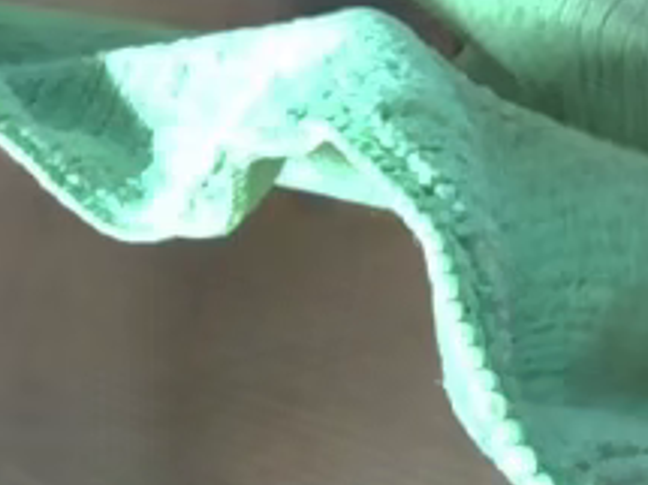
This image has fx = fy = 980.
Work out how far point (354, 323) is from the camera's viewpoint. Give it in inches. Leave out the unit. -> 14.7
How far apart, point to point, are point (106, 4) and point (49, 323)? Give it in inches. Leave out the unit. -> 6.7
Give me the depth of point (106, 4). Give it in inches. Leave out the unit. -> 21.0
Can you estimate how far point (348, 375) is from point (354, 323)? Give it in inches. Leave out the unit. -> 0.8
